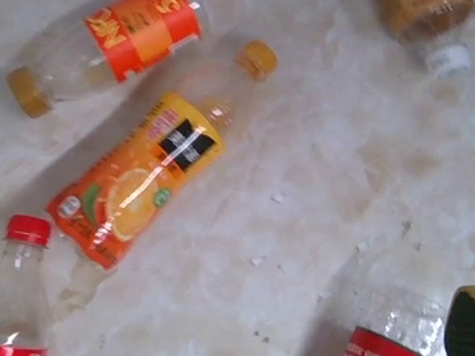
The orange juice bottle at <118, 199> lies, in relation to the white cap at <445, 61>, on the left side of it in the image.
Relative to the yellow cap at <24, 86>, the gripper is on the right.
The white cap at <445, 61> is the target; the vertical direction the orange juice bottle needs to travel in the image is up.
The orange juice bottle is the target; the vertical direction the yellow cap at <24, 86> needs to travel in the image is down.
